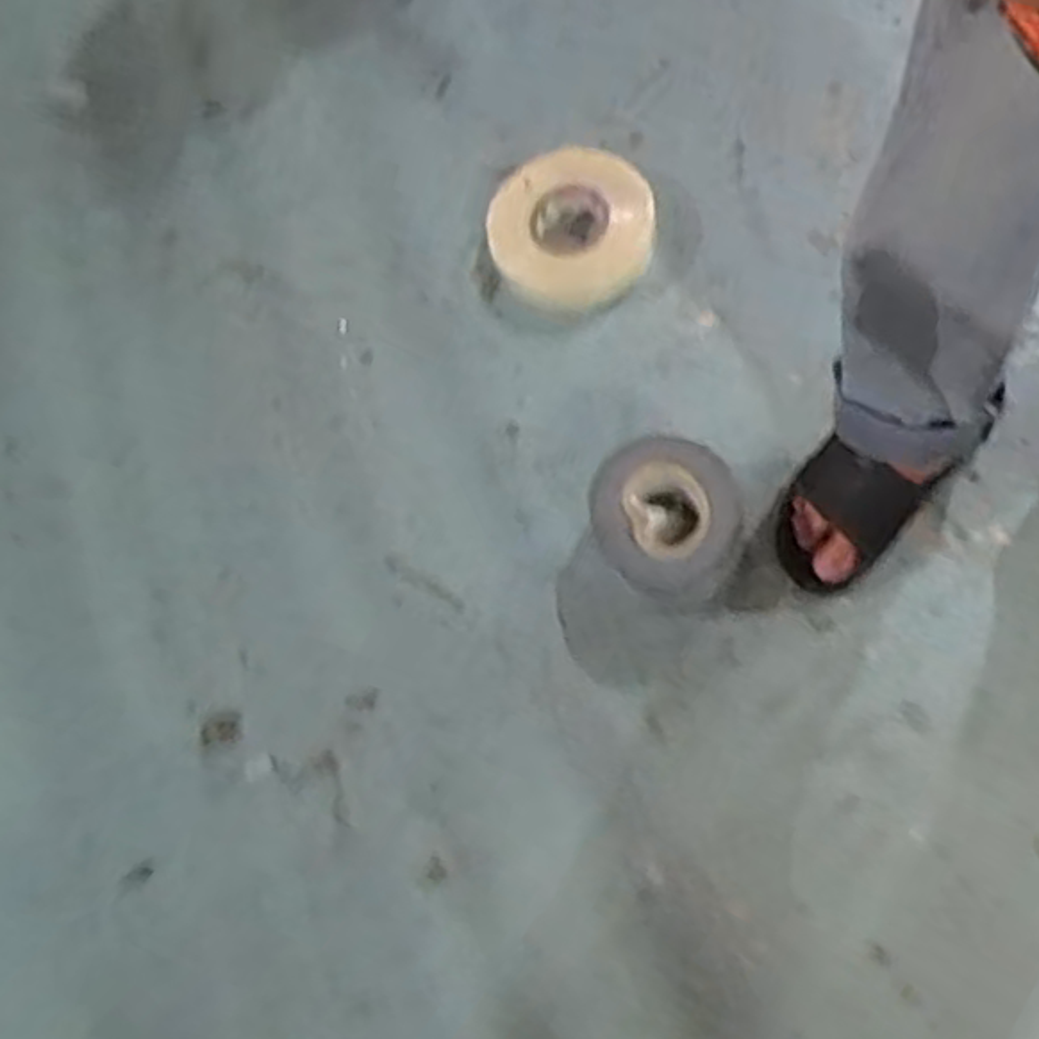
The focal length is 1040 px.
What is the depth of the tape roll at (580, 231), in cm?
120.7
